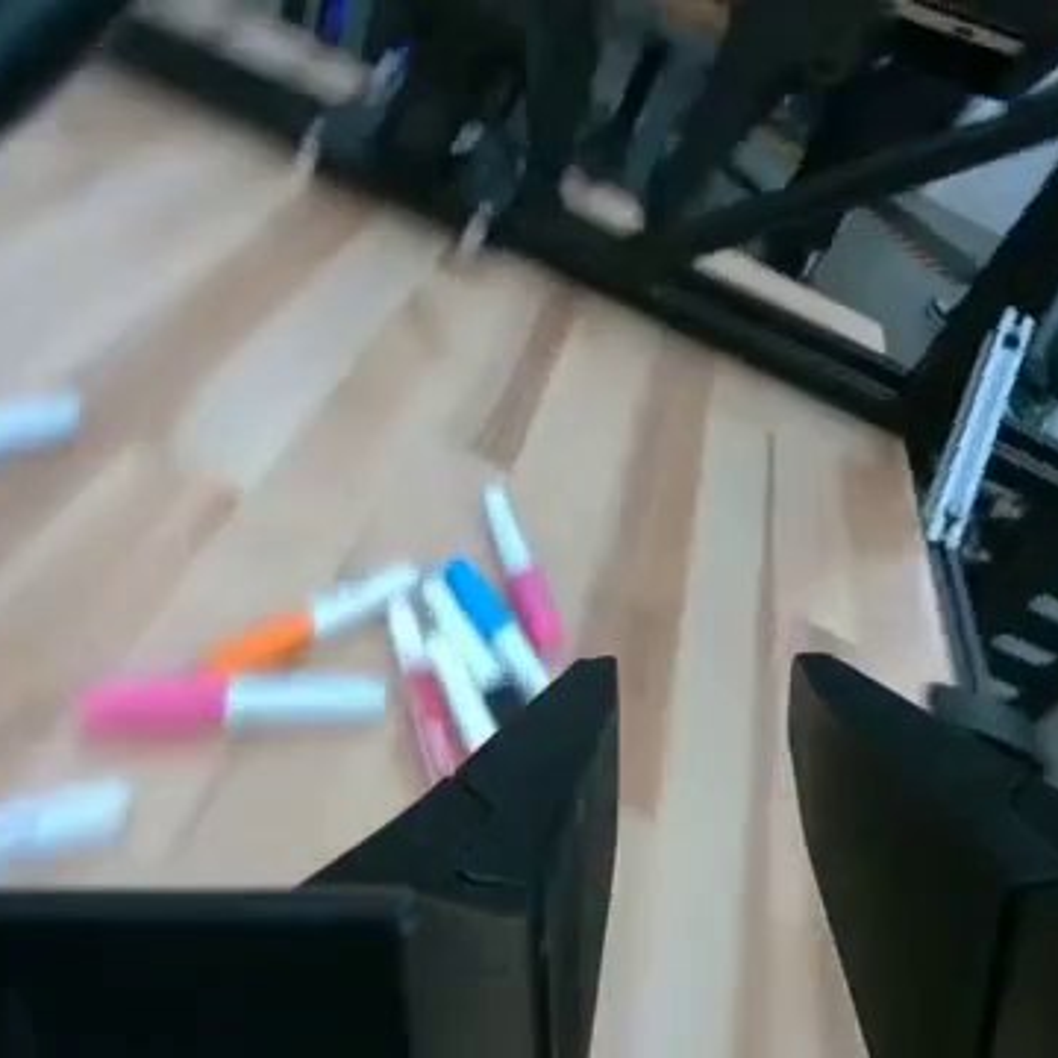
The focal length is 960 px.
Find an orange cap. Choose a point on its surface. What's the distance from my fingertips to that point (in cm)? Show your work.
Where the fingertips would meet: pixel (714, 704), depth ~ 11.0 cm
Orange cap: pixel (277, 642), depth ~ 30.0 cm
Ahead = object depth - fingertip depth = 30.0 - 11.0 = 19.0 cm
Right of the fingertips ~ -12.0 cm
Down from the fingertips ~ 1.4 cm
Distance = sqrt(ahead**2 + right**2 + down**2) = sqrt(19.0**2 + (-12.0)**2 + 1.4**2) = 22.5 cm
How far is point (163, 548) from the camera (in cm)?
32.1
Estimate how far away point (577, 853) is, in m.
0.071
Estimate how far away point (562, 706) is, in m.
0.090
